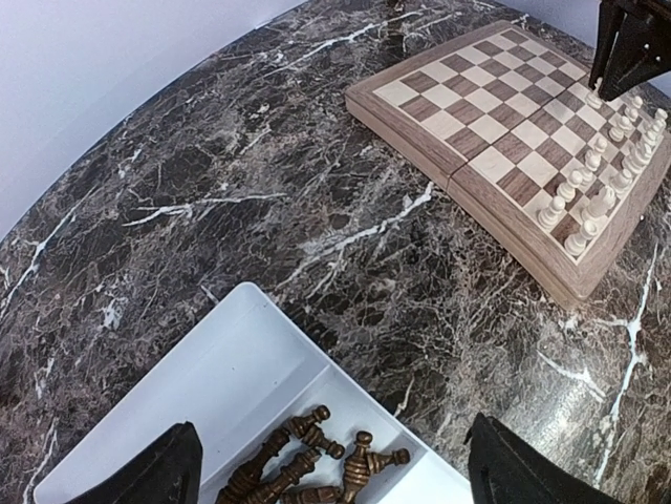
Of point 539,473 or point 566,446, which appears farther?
point 566,446

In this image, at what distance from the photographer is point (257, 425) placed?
22.6 cm

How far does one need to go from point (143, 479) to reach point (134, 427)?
0.22 m

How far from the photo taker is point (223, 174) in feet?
1.10

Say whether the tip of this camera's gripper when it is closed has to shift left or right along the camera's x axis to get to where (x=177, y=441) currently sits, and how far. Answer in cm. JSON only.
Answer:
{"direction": "left", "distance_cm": 4.1}

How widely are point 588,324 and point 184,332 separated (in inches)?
12.63

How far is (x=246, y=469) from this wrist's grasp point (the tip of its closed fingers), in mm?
150

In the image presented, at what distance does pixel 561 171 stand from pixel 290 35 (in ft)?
1.29

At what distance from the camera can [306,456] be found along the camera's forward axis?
204 millimetres

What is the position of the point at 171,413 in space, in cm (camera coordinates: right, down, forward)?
(-11.6, 11.9, 23.5)

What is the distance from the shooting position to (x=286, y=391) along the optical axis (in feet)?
0.77

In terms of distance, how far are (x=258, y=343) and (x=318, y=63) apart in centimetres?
33.6

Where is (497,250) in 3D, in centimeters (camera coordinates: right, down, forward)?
(13.6, -0.2, 26.6)

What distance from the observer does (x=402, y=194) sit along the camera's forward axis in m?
0.30

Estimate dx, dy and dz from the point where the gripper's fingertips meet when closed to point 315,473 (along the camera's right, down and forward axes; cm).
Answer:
(-1.0, 9.0, 11.5)

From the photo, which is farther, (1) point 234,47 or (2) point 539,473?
(1) point 234,47

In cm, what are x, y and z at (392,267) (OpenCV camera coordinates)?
(5.0, 1.0, 27.0)

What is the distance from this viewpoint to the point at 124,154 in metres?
0.37

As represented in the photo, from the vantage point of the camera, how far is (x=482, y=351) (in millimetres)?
233

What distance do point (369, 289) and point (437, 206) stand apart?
93mm

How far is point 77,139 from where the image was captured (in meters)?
0.40

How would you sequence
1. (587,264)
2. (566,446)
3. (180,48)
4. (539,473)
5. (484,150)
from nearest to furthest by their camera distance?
1. (539,473)
2. (566,446)
3. (587,264)
4. (484,150)
5. (180,48)

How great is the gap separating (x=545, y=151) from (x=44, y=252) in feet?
1.74

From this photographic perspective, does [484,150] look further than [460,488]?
Yes

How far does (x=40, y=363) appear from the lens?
0.27 metres

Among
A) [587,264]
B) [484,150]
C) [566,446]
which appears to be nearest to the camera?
[566,446]

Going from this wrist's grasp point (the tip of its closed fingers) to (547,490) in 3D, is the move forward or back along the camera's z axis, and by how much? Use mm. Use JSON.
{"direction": "back", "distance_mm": 41}
